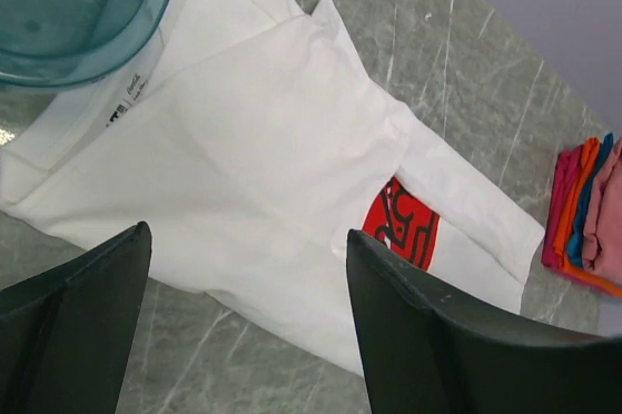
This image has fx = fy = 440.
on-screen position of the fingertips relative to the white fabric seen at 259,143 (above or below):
below
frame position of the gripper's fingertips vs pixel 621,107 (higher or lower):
lower
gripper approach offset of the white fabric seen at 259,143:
19.6 centimeters
